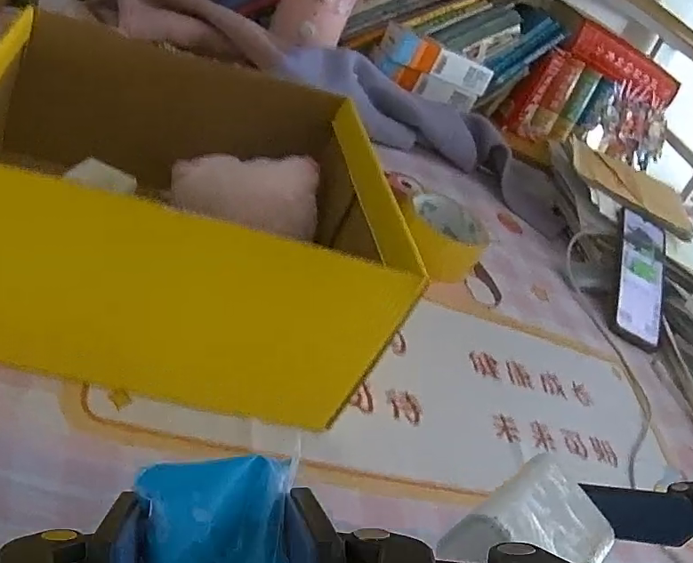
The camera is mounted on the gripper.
The distance from the camera to the spot at pixel (241, 199) is 41.4 cm.
The photo places the open yellow cardboard box located at (166, 275) at a depth of 28.1 cm.
The distance from the camera to the crumpled blue plastic packet located at (211, 533) is 12.3 cm.
